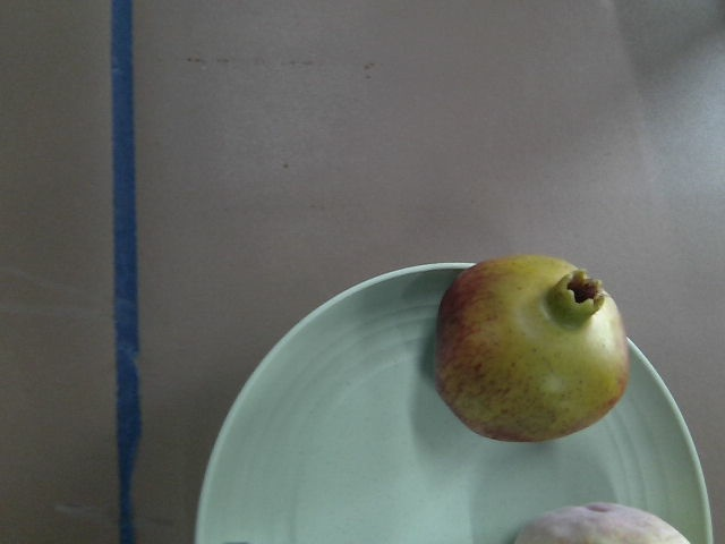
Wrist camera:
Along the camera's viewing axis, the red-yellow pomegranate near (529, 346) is 19.7cm out.
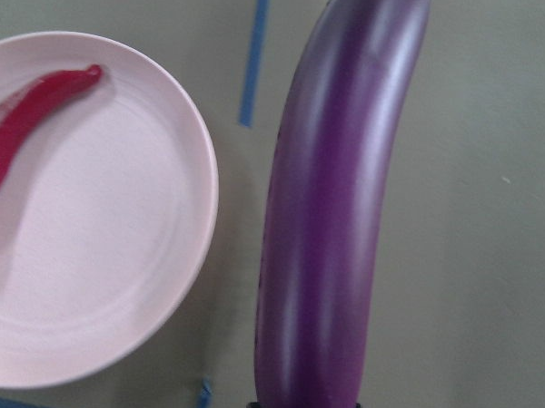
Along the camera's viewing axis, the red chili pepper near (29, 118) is 27.5cm out.
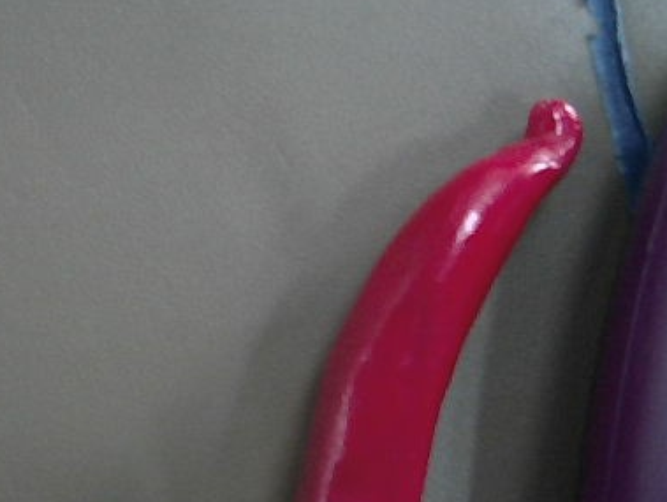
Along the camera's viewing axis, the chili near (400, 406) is 14.3cm out.
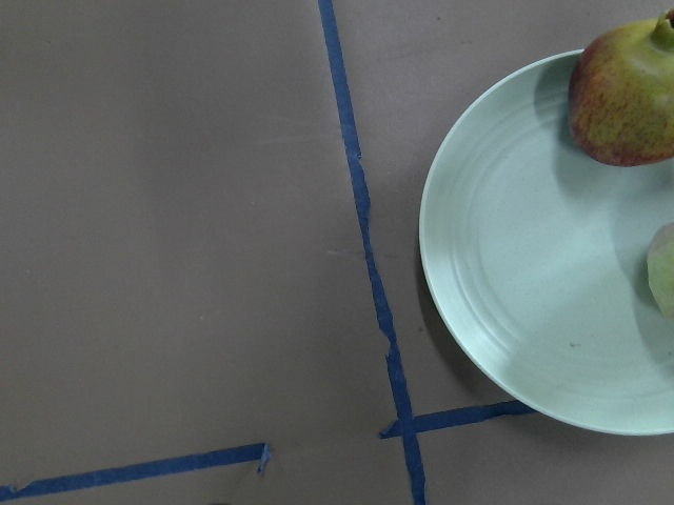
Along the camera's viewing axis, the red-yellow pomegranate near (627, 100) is 25.1cm out.
